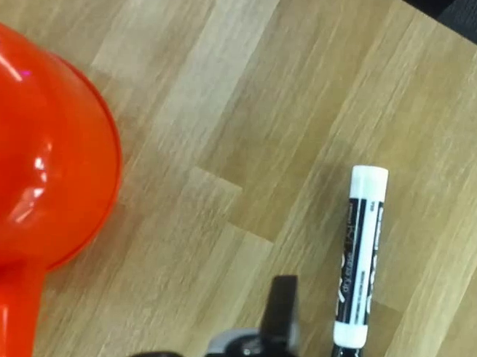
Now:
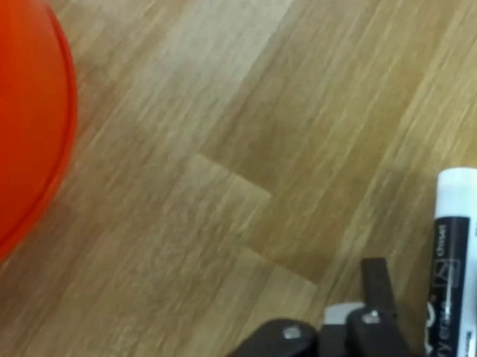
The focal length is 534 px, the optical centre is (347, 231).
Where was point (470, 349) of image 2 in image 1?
[364, 281]
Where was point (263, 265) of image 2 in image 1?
[239, 232]
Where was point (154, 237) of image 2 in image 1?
[173, 219]
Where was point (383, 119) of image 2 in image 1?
[317, 130]
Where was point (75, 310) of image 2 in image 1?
[134, 262]
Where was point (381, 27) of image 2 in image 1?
[315, 62]
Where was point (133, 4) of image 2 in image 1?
[148, 73]
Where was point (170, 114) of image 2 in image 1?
[176, 143]
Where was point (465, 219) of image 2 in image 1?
[364, 200]
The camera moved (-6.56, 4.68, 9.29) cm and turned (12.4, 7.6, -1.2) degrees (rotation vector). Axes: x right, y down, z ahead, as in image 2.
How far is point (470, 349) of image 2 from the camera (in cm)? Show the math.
Match in image 1: (364, 281)
Lens distortion: small
Without the rotation = (364, 281) rotated by (-12.4, -7.6, 1.2) degrees = (289, 402)
Shift in x = 289 − 470 = -181 px
Pixels from centre = 289 − 347 = -58 px
Depth = (focal length × move right − pixels from centre × move ahead) ÷ shift = (534 × (-6.56) − (-58) × 9.29) ÷ (-181) = (-3503.04 − (-538.82)) ÷ (-181) = -2964.22 ÷ (-181) = 16.4 cm
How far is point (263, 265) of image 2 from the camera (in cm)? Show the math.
Match in image 1: (239, 232)
Lens distortion: small
Without the rotation = (239, 232) rotated by (-12.4, -7.6, 1.2) degrees = (158, 349)
Shift in x = 158 − 263 = -105 px
Pixels from centre = 158 − 347 = -189 px
Depth = (focal length × move right − pixels from centre × move ahead) ÷ shift = (534 × (-6.56) − (-189) × 9.29) ÷ (-105) = (-3503.04 − (-1755.81)) ÷ (-105) = -1747.23 ÷ (-105) = 16.6 cm
